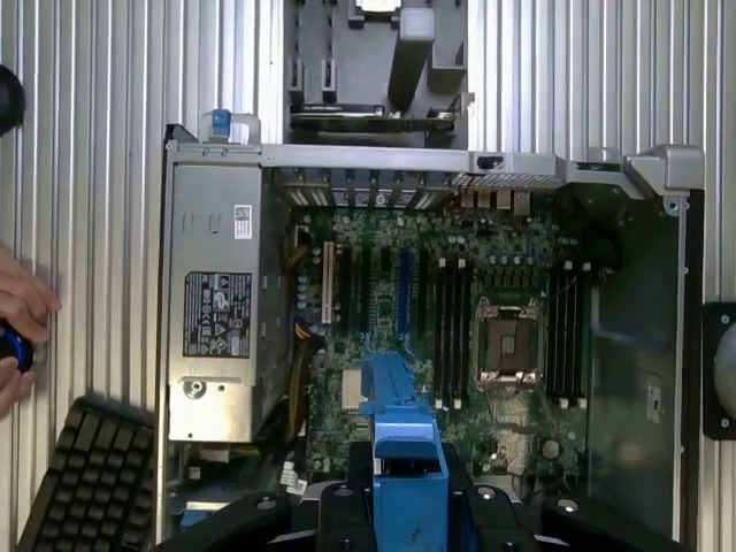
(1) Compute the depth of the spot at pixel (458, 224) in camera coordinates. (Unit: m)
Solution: 0.494 m
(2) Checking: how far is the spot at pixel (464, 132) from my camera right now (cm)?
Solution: 51.1 cm
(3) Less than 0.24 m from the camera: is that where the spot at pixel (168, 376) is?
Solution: no
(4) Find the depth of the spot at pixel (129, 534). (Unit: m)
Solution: 0.472 m
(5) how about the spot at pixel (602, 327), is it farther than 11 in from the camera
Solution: yes
